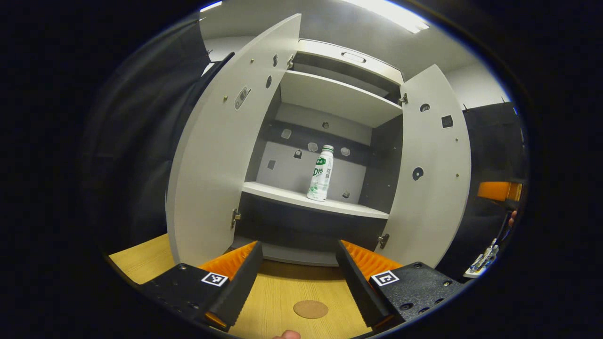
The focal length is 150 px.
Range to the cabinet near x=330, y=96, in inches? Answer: 20.8 inches
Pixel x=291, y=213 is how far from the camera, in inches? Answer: 24.6 inches
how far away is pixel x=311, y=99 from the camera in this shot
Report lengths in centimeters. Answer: 58.5 centimeters
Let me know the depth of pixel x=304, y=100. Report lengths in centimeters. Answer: 60.7 centimeters
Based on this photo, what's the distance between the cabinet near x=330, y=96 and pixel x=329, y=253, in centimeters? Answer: 67.0 centimeters
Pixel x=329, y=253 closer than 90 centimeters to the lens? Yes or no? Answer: yes
